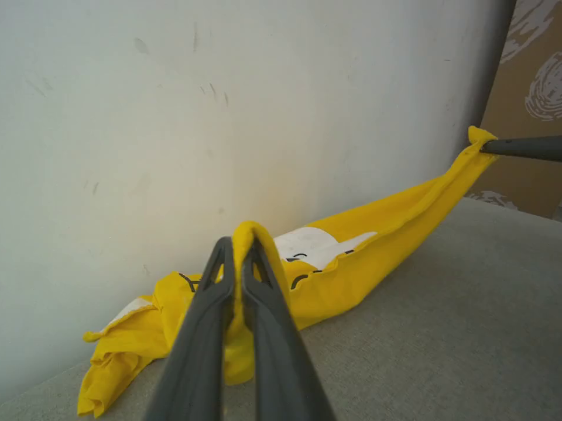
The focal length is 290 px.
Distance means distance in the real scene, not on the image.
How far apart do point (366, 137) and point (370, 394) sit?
446 mm

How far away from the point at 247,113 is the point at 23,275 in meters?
0.31

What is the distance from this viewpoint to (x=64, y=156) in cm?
25.1

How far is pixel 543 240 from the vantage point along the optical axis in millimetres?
403

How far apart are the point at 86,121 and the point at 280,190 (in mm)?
281

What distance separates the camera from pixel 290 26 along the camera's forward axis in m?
0.37

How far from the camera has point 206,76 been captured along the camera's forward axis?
31.9 centimetres

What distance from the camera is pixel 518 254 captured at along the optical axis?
1.230ft

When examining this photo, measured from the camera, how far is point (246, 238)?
9.5 cm

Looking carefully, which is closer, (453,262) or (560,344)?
(560,344)

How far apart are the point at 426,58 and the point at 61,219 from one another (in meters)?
0.69

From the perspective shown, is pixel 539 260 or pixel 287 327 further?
pixel 539 260

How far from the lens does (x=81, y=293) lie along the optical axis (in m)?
0.31

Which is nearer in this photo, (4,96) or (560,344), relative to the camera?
(4,96)

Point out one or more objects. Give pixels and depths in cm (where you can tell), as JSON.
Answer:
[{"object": "yellow T-shirt", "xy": [361, 251]}, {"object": "brown panel", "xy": [547, 87]}, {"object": "pale wall", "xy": [109, 117], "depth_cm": 26.6}]

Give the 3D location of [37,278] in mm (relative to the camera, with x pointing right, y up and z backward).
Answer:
(-250, -71, -271)

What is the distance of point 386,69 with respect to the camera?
20.93 inches

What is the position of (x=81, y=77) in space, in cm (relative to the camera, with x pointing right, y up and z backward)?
(-18.1, 12.1, -23.9)
